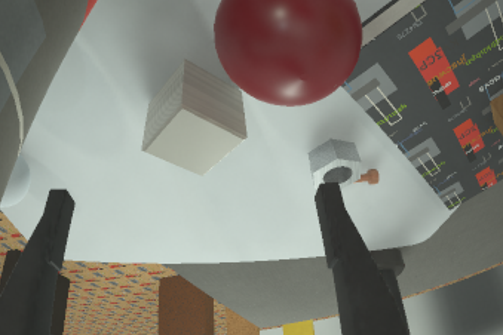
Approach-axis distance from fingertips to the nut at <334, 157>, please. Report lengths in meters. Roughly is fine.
0.06 m
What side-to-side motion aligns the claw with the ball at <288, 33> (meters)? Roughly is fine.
right by 0.03 m
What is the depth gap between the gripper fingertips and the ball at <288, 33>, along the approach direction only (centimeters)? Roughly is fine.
3 cm
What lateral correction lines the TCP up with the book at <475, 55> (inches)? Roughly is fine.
right by 6 in
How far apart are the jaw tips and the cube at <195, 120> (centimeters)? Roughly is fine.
4 cm
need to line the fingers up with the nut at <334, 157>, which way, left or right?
right
